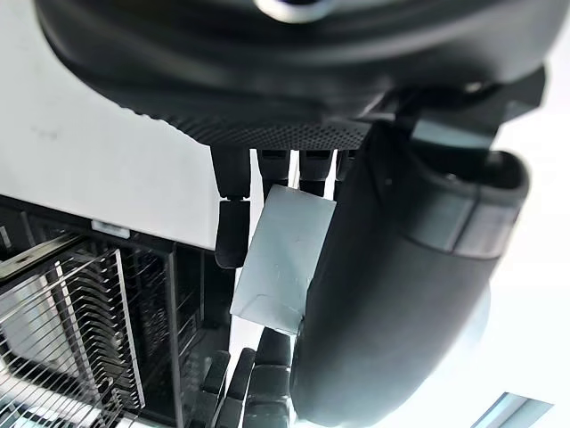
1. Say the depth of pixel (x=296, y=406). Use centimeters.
8.3 cm
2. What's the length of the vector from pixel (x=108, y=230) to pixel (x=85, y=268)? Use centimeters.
9.8 cm
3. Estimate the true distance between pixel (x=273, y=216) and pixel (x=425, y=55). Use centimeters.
9.1 cm
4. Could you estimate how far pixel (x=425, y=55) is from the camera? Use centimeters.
3.8 cm
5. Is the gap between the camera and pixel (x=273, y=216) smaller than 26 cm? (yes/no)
yes
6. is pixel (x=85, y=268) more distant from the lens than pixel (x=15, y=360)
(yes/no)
no
